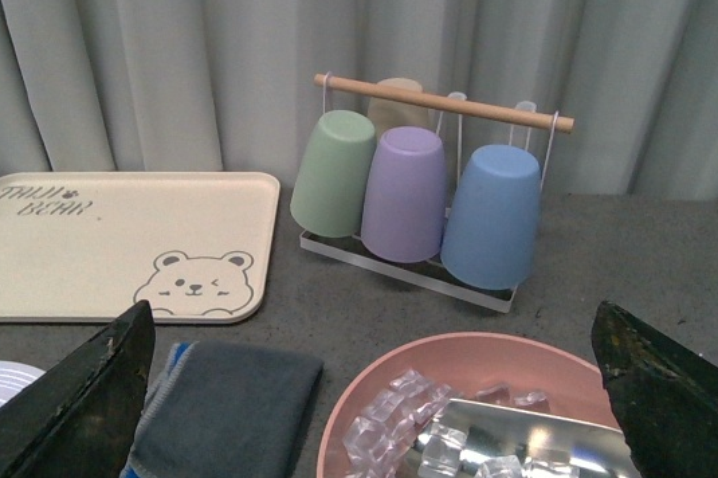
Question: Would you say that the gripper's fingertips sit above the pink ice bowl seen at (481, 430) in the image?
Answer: Yes

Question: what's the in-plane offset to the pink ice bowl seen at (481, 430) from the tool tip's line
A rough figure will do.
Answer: Right by 3 in and down by 8 in

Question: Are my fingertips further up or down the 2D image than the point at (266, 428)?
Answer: Up

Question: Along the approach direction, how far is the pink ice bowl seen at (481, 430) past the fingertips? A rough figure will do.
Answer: 5 in

